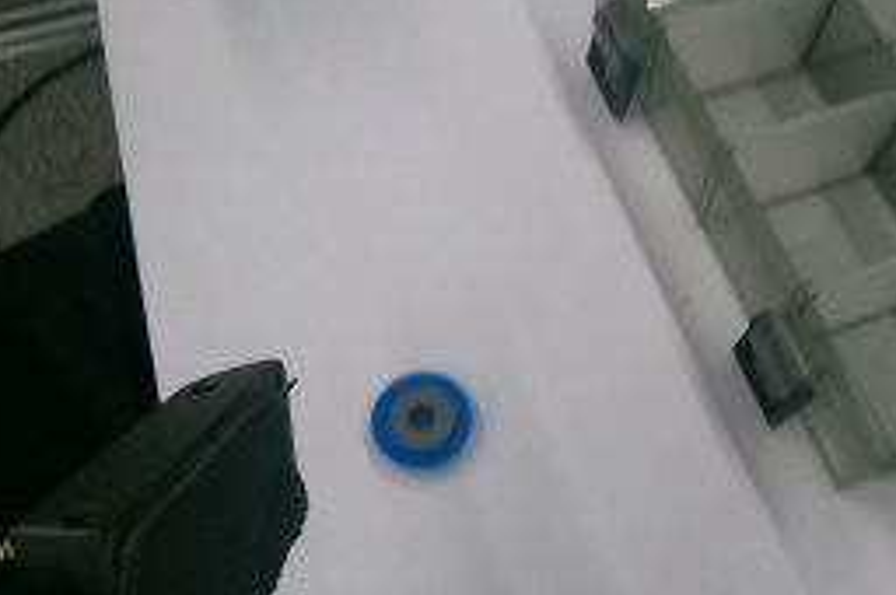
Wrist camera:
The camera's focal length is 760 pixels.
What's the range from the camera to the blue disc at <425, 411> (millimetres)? About 219 mm
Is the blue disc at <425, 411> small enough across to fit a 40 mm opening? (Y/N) Y
